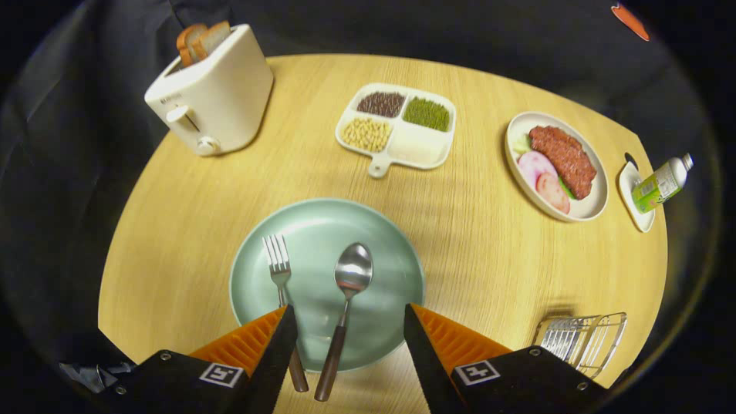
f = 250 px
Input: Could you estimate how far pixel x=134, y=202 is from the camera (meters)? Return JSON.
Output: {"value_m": 0.333}
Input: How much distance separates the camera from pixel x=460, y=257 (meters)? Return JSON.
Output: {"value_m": 0.286}
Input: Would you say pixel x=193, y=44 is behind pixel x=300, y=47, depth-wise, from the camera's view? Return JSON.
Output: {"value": false}
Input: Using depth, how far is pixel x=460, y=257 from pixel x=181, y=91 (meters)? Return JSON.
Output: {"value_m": 0.398}
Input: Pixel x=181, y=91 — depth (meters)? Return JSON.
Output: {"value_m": 0.197}
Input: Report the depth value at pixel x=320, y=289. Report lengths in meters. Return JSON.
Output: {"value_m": 0.265}
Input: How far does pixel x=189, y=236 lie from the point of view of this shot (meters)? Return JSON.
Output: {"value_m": 0.303}
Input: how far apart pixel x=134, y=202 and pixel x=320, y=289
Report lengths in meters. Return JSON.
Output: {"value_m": 0.420}
